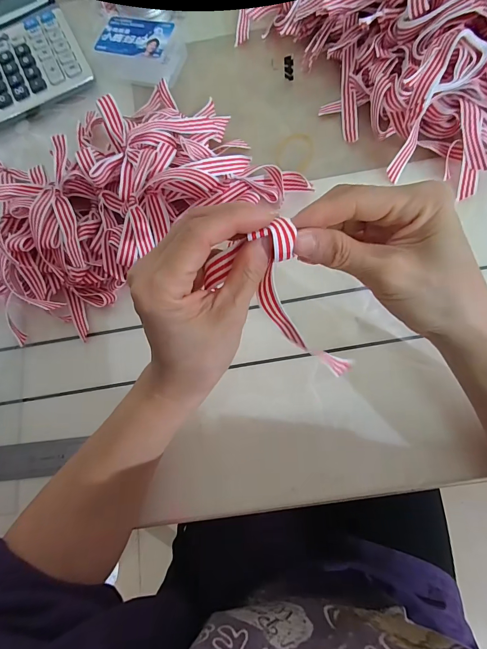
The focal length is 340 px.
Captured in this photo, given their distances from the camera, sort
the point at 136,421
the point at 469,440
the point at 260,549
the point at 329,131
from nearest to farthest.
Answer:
the point at 136,421 < the point at 469,440 < the point at 329,131 < the point at 260,549

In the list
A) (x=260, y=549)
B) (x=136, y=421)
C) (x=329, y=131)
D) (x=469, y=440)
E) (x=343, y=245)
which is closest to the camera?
(x=343, y=245)

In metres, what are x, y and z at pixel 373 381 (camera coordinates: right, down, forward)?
(0.107, 0.047, 0.281)

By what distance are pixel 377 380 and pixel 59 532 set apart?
246 mm

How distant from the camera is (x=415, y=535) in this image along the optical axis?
0.441 m

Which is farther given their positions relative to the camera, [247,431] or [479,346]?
[247,431]

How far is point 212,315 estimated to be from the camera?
0.181 metres

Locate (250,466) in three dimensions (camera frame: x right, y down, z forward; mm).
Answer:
(6, 115, 276)

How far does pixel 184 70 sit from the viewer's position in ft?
1.288

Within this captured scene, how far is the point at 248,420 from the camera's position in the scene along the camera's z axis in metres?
0.284

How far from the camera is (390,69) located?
329 mm

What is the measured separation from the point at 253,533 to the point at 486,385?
0.324 metres

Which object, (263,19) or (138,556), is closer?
(263,19)

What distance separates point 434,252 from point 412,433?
160mm

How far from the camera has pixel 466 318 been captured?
175 millimetres

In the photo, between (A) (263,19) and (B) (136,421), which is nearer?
(B) (136,421)

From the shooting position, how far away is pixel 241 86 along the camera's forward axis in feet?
1.273

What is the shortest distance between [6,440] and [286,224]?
0.293m

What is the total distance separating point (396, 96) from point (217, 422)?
0.334 meters

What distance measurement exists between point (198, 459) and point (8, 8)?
571 millimetres

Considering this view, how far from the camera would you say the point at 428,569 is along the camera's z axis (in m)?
0.378

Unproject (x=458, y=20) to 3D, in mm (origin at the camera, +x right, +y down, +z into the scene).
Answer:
(188, -267, 299)

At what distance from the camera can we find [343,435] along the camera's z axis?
0.906 ft
